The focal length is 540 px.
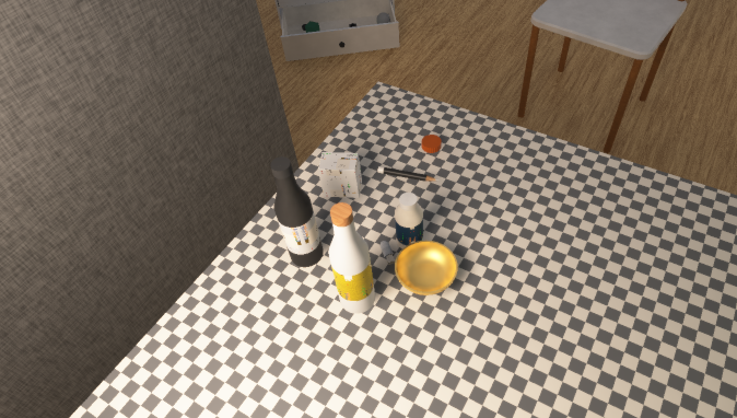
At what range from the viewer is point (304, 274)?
37.71 inches

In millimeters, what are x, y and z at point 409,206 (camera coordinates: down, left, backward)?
(-4, -68, -890)

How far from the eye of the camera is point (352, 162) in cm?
101.5

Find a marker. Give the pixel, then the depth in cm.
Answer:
[405,174], 107.7 cm

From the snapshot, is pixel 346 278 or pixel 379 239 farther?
pixel 379 239

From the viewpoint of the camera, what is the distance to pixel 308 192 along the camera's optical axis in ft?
3.552

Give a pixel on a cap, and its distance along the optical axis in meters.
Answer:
(431, 143), 1.122 meters

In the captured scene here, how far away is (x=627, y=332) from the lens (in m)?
0.835

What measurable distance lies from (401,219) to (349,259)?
16.1 centimetres

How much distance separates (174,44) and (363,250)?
27.59 inches

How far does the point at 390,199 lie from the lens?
3.451ft

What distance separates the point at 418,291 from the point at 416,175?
10.95 inches

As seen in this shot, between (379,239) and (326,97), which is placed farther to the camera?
(326,97)

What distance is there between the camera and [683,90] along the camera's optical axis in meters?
2.295

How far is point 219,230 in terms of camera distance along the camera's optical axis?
155.1cm

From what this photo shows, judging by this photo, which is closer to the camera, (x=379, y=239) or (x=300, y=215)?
(x=300, y=215)

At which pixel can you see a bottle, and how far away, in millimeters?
(350, 262), 789 millimeters

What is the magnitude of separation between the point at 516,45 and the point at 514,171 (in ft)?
5.710

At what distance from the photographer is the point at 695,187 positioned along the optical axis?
1008 mm

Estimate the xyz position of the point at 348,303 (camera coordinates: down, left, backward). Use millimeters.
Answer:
(153, 33, -878)
